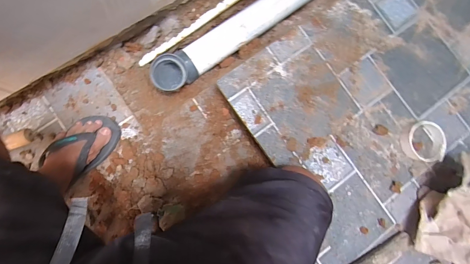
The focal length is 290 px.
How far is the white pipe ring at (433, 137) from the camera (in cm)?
67.4
